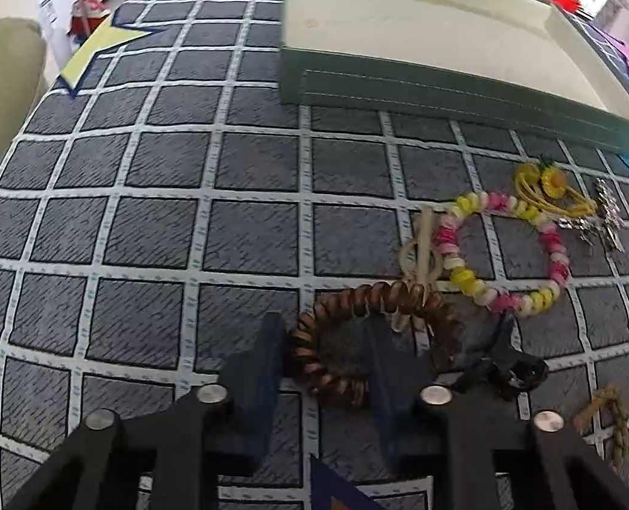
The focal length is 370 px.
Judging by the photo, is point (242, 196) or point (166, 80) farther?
point (166, 80)

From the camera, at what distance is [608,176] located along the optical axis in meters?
0.20

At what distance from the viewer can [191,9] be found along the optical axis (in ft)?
0.76

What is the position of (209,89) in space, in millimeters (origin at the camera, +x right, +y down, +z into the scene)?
(-59, -91, 186)

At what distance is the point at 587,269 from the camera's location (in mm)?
157

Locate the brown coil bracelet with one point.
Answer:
(315, 363)

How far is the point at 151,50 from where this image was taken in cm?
20.1

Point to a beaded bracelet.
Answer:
(503, 251)

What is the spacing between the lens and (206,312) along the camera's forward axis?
13.1 cm

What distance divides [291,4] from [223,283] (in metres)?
0.23

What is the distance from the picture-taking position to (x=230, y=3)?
9.36 inches

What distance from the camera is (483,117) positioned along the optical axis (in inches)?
7.49

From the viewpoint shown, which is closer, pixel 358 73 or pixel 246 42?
pixel 358 73

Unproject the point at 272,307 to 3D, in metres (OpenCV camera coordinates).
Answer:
(-0.015, 0.019, 0.135)

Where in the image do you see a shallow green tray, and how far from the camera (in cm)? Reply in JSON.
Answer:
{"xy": [442, 94], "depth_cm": 17.6}

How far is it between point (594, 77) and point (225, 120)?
331mm

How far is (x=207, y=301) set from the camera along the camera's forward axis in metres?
0.13

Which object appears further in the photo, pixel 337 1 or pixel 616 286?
pixel 337 1

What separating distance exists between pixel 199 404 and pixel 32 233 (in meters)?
0.13

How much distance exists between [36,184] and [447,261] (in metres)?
0.20
